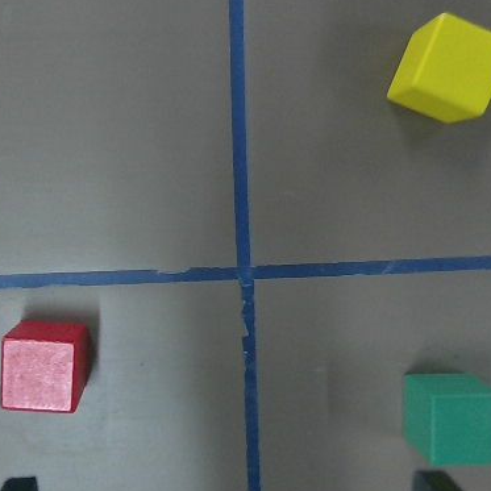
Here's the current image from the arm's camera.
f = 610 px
**Along the tool's pointing axis, how far past the tip is the red block at [42, 354]?
Options: 23.1 cm | 10.8 cm**
23.1 cm

**Left/right offset of the red block at [42, 354] with respect to the end effector?
Options: left by 9.8 cm | right by 9.8 cm**
left by 9.8 cm

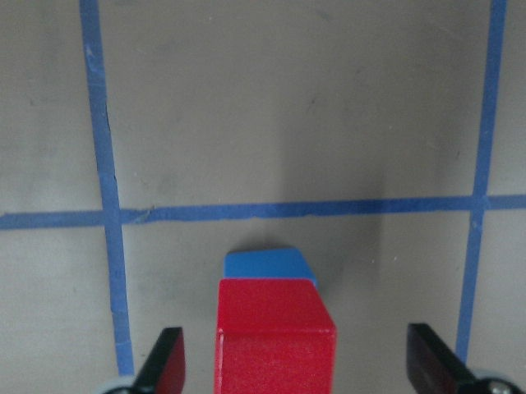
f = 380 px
**Along the tool's pointing axis, how far past the tip is the blue block at [276, 263]?
Options: 12.6 cm | 1.7 cm | 6.4 cm | 3.3 cm**
6.4 cm

**Left/right offset of the blue block at [276, 263] with respect to the end effector?**
Left by 0.5 cm

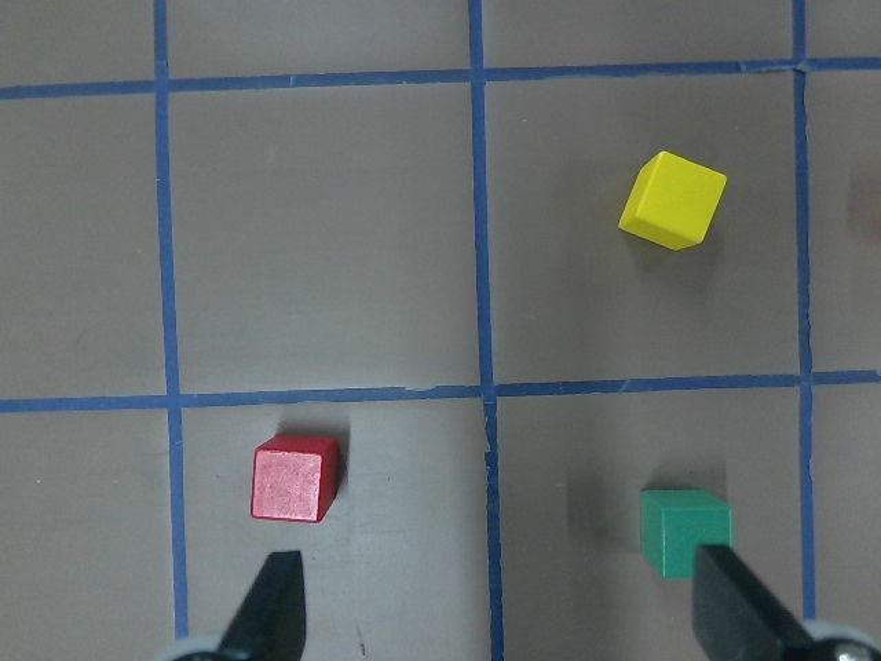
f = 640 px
**Along the tool's pointing axis, how far past the tip is the red block at [295, 467]?
Options: 10.4 cm | 26.9 cm | 6.4 cm | 16.7 cm**
26.9 cm

**Left/right offset of the red block at [295, 467] with respect to the end effector?
Options: left by 11.6 cm | right by 11.6 cm**
left by 11.6 cm

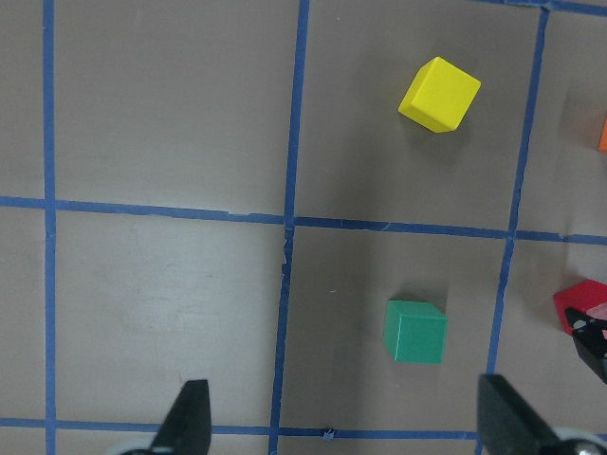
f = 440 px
**Along the tool's pointing axis, how far past the tip is the red block at [586, 294]?
Options: 47.4 cm | 30.2 cm | 19.2 cm | 12.2 cm**
30.2 cm

**Left/right offset of the red block at [586, 294] with respect to the end effector?
Options: right by 28.1 cm | left by 28.1 cm**
right by 28.1 cm

